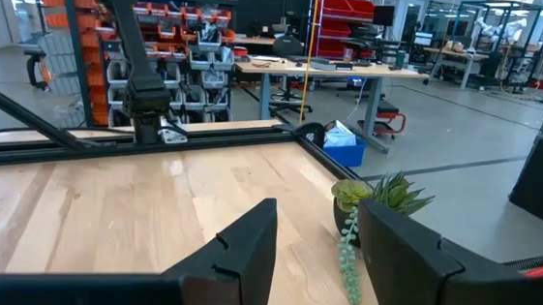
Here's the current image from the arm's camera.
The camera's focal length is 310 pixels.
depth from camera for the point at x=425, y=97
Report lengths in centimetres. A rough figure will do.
approx. 500 centimetres
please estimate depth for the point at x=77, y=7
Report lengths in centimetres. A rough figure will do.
approx. 212 centimetres
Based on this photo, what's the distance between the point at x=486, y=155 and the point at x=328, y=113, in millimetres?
approx. 1664 millimetres
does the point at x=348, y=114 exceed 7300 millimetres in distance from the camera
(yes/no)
no
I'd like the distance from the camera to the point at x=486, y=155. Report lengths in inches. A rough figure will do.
approx. 118 inches
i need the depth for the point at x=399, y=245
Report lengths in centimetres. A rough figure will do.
approx. 7 centimetres
